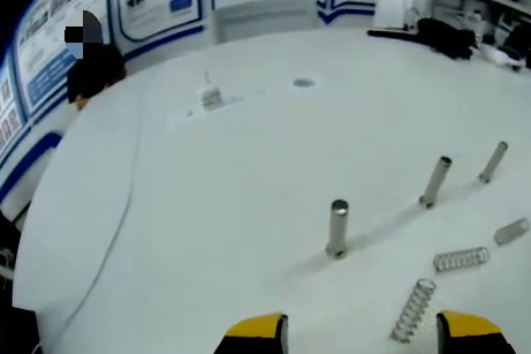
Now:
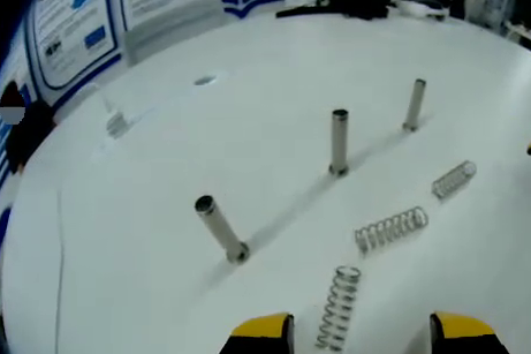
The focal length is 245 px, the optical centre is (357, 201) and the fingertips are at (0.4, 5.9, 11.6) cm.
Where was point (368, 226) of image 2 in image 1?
[446, 253]
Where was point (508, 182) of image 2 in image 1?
out of view
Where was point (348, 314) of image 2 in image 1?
[420, 316]
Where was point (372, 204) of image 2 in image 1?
[450, 237]
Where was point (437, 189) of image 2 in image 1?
[497, 236]
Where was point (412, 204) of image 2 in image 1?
[480, 244]
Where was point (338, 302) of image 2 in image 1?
[414, 306]
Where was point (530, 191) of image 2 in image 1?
out of view
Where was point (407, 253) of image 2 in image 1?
[469, 280]
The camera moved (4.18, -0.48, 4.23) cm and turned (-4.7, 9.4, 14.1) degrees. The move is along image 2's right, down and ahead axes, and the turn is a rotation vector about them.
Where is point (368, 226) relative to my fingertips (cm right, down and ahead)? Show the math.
In image 1: (446, 253)
Lens distortion: too large to triangulate
Estimated depth ≈ 16.4 cm
Right of the camera = (x - centre x) * depth / focal length = (368 - 357) * 16.4 / 245 = 0.7 cm
Down from the camera = (y - centre y) * depth / focal length = (226 - 201) * 16.4 / 245 = 1.7 cm
From the fingertips = (right, down, depth) - fingertips = (0.7, 1.7, 16.4) - (0.4, 5.9, 11.6) = (0.3, -4.2, 4.8) cm
Would the fingertips close on that exact spot? no
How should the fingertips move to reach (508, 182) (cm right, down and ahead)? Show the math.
In image 1: out of view, so can't triangulate
Estimated depth ≈ 21.7 cm
Right of the camera ≈ 15.5 cm
Down from the camera ≈ -2.0 cm
From the fingertips = (right, down, depth) - fingertips = (15.5, -2.0, 21.7) - (0.4, 5.9, 11.6) = (15.1, -7.9, 10.1) cm
Would the fingertips close on that exact spot? no
